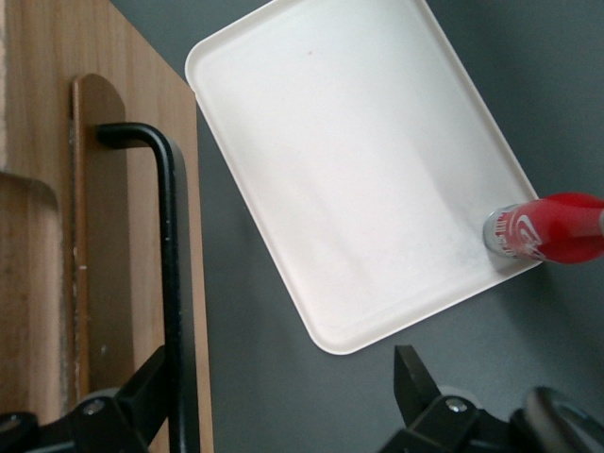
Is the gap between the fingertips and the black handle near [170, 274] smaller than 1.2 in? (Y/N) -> N
